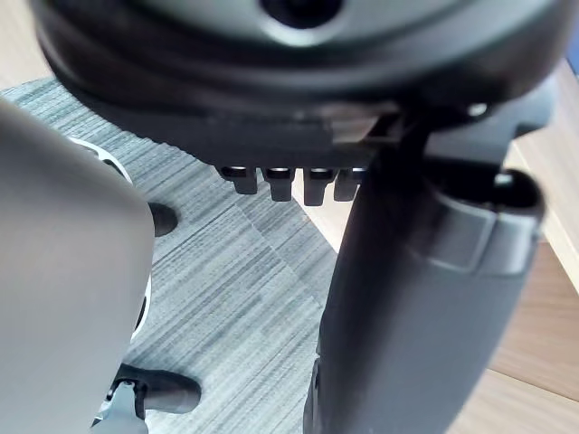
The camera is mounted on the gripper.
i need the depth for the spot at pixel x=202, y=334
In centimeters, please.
Approx. 54.4 centimeters.
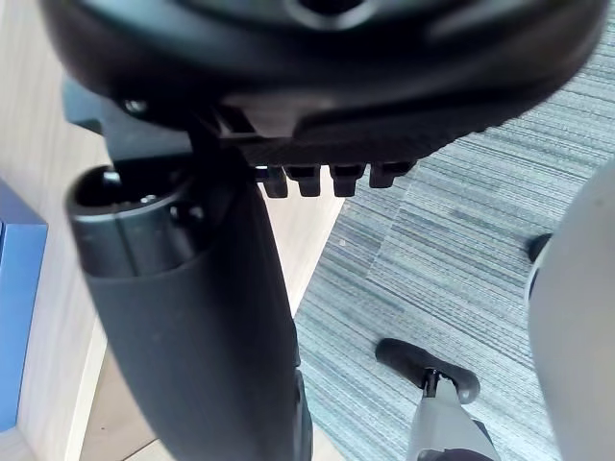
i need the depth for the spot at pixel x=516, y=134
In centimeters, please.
Approx. 49.0 centimeters.
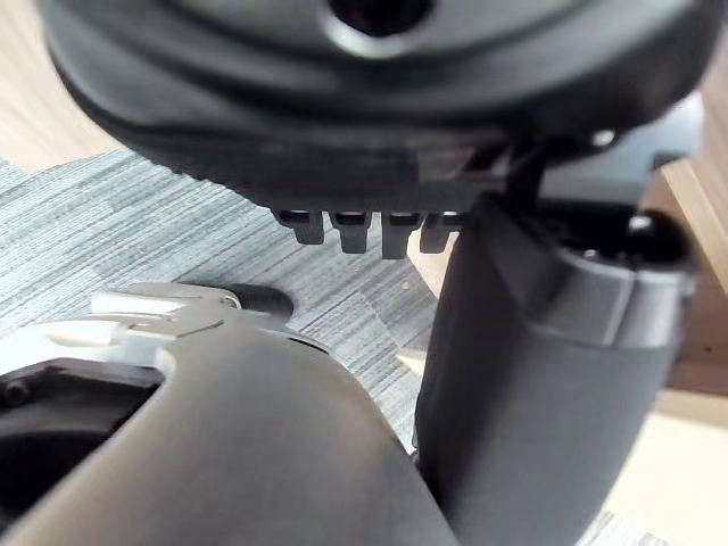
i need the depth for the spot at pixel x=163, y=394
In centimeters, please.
Approx. 9.0 centimeters.
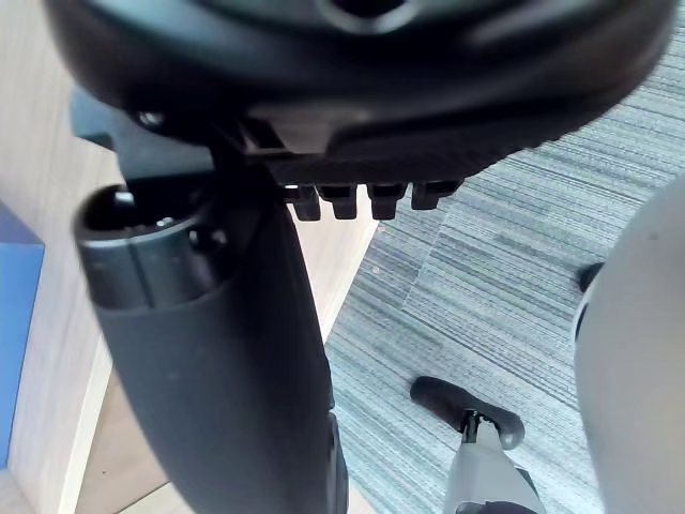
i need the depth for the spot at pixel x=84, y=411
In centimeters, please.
Approx. 28.6 centimeters.
